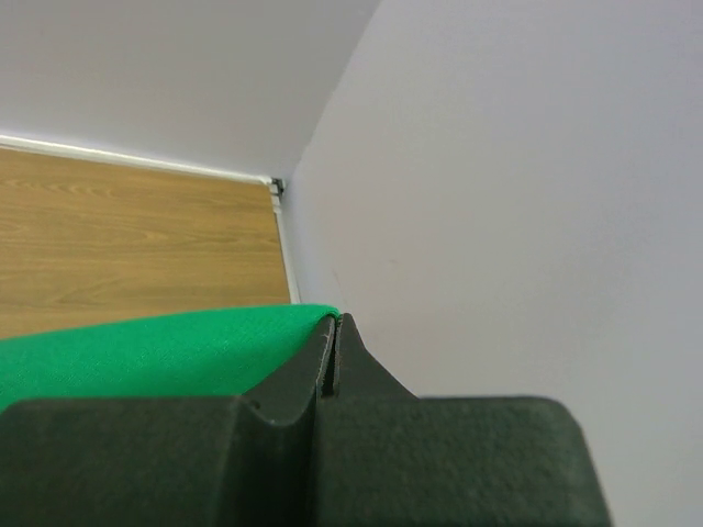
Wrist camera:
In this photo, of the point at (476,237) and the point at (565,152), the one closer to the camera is the point at (565,152).
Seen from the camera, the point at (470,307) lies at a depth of 41.9 cm.
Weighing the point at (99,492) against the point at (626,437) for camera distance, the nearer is the point at (99,492).
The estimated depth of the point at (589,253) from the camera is 32.3 cm.
